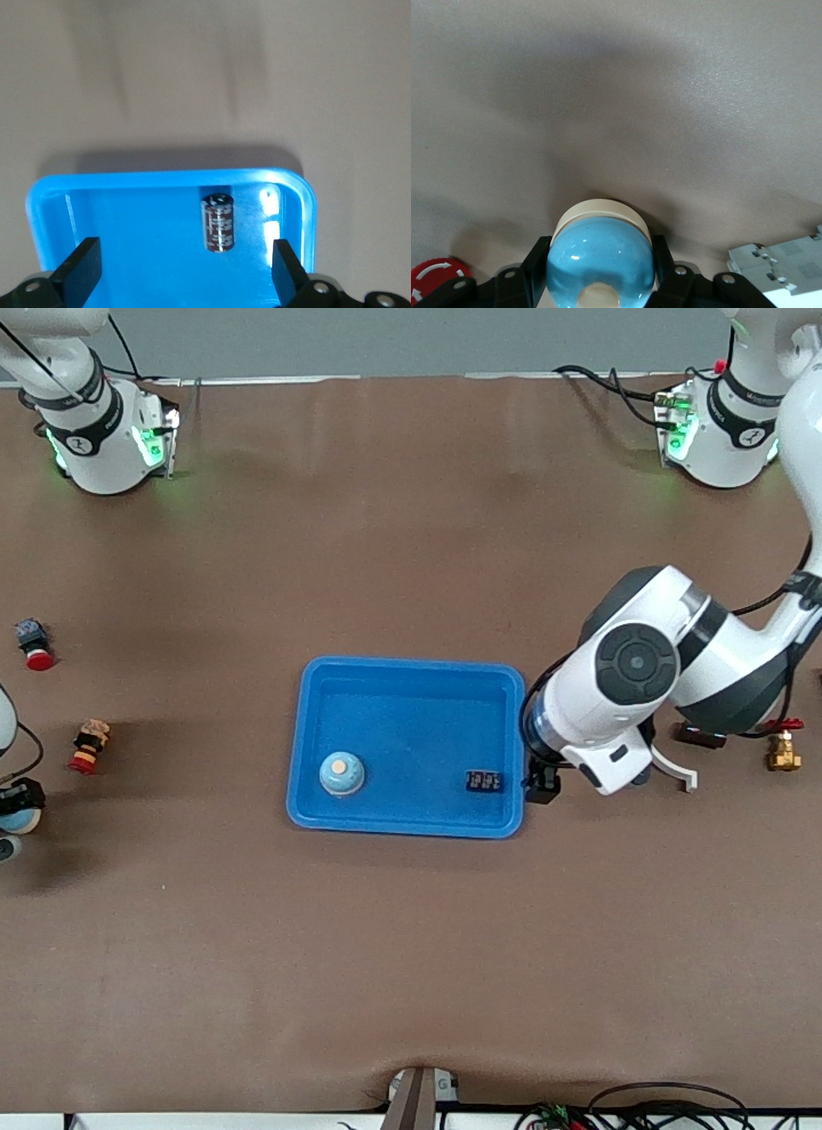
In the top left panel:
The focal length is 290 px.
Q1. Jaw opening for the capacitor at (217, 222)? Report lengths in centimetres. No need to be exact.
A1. Looks like 3 centimetres.

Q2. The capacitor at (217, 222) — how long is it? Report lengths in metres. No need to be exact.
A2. About 0.05 metres, I think.

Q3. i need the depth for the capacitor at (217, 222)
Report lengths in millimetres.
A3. Roughly 255 millimetres from the viewpoint.

